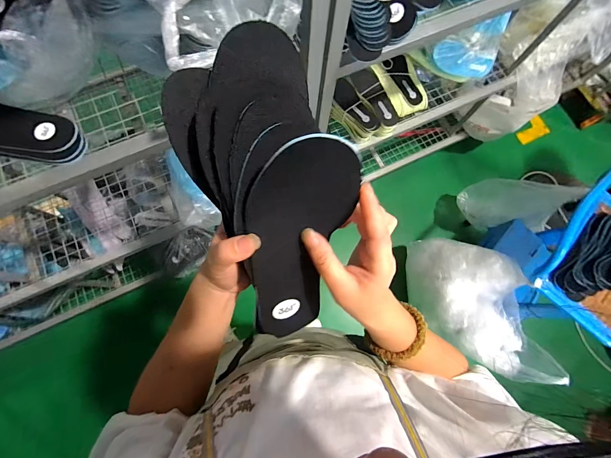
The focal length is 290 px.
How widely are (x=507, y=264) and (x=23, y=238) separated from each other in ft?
4.338

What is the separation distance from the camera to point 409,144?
1313mm

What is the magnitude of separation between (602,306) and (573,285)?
9.6 centimetres

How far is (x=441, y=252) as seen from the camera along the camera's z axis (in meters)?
0.978

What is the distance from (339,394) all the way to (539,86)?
1.193 metres

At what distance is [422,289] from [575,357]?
880 mm

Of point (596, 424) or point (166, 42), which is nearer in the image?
point (166, 42)

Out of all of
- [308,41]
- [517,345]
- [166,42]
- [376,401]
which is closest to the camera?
[376,401]

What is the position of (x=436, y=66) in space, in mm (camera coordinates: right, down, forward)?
(367, -453, 819)

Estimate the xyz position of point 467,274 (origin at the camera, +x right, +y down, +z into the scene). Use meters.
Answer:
(0.510, 0.143, 0.922)

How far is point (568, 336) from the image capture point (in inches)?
51.22

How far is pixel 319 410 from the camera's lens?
248mm

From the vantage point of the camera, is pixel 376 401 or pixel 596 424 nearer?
pixel 376 401

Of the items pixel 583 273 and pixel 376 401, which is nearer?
pixel 376 401

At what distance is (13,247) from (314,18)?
92.0cm

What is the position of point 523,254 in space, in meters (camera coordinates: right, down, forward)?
(0.825, 0.097, 1.107)

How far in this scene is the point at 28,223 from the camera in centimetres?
78.0

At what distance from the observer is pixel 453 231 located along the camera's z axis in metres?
1.407

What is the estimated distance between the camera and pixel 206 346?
1.011ft

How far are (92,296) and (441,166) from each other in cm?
155.5

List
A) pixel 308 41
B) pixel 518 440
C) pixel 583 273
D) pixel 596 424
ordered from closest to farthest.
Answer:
pixel 518 440 → pixel 308 41 → pixel 583 273 → pixel 596 424

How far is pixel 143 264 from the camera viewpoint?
110.2 cm

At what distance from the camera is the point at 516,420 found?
21.7 cm
